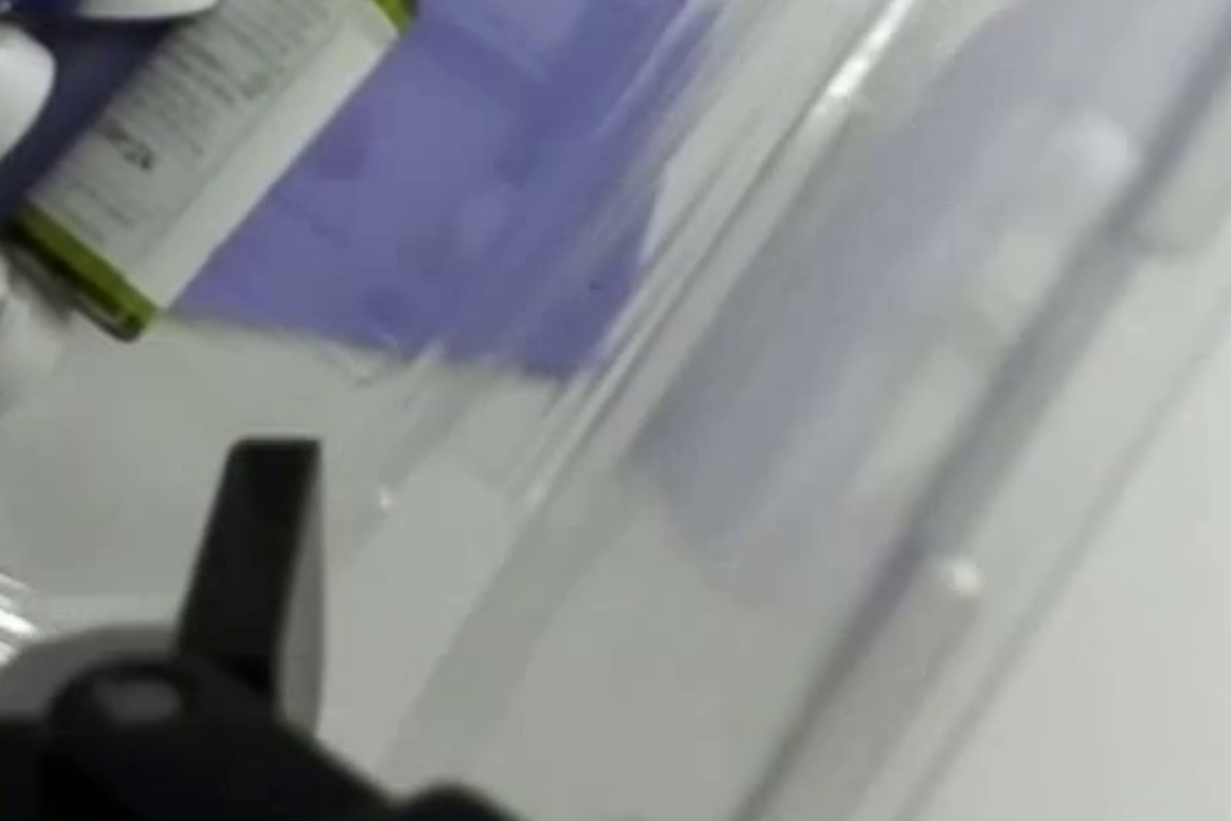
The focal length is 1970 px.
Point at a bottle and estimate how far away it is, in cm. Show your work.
Location: (154, 186)
Edge pixels: (196, 21), (317, 130)
Size in pixels = √((317 − 196)² + (130 − 21)²) = 163 px
Actual size ≈ 2.2 cm
Depth = focal length × actual size / size in pixels = 1970 × 2.2 / 163 = 26.6 cm
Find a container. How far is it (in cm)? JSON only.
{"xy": [728, 454], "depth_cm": 35.3}
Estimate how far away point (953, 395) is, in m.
0.376
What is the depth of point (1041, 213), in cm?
37.4
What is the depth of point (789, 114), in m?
0.337
